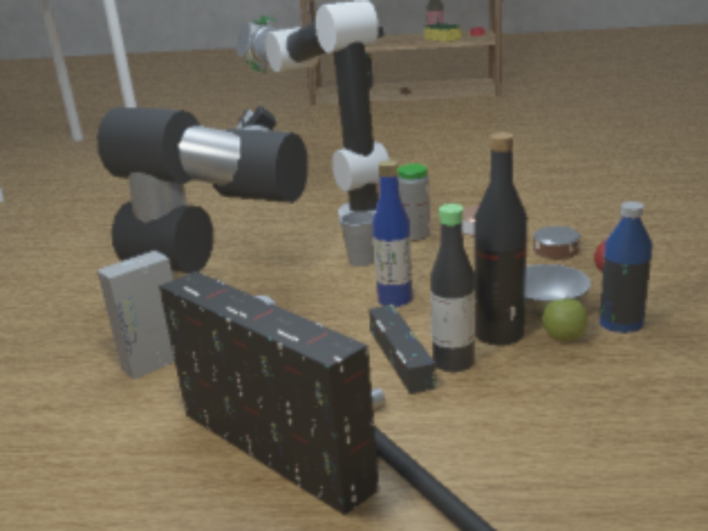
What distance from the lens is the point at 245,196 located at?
1266 millimetres

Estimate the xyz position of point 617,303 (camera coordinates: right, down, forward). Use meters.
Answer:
(0.386, 0.055, 1.164)

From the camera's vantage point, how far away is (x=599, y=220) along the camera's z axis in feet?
5.23

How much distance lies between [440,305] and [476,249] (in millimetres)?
113

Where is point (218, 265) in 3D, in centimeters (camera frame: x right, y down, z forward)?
(-25.2, 0.1, 152.2)

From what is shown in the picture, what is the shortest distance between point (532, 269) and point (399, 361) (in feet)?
1.12

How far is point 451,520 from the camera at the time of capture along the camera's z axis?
2.706ft

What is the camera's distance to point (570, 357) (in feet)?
3.70

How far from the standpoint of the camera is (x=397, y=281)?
1.29 meters

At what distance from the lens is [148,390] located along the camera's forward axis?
113.1 cm

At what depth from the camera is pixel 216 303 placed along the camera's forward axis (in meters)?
0.93

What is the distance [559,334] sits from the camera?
1.15m

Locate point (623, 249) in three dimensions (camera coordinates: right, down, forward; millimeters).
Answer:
(382, -22, 1130)

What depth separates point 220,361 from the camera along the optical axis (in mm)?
941
